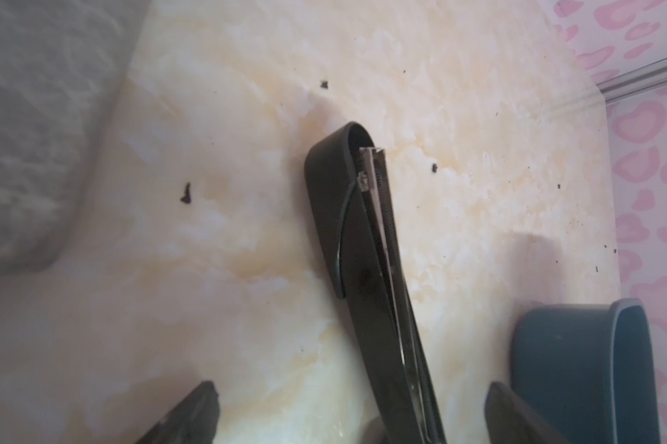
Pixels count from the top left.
Q1. From the gripper's perspective, how far above or below its aim is the grey speckled block? I need it in centimetres.
A1. 9.4 up

Q2. Q: lateral offset of the grey speckled block from the end effector's fingertips. I need it in centimetres.
A2. 6.0 left

Q3. how far is the grey speckled block in front of gripper along the direction its pointing
I need it in centimetres. Number only.
A3. 0.8

